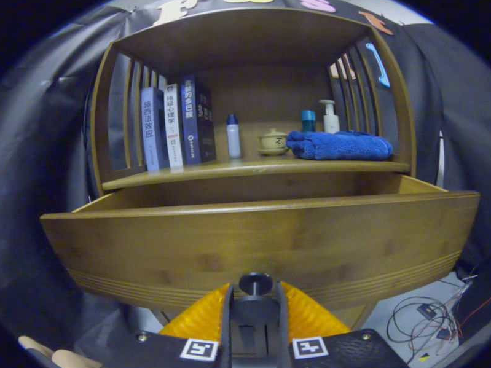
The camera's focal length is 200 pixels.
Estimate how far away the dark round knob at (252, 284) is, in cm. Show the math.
True size ~ 2.8 cm
Edge pixels: (238, 284), (273, 284)
Apparent size = 273 - 238 = 35 px
Distance from the camera = focal length * true size / apparent size = 200 * 2.8 / 35 = 16.0 cm
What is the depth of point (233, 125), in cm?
50.5
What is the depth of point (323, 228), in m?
0.148
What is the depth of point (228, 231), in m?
0.149
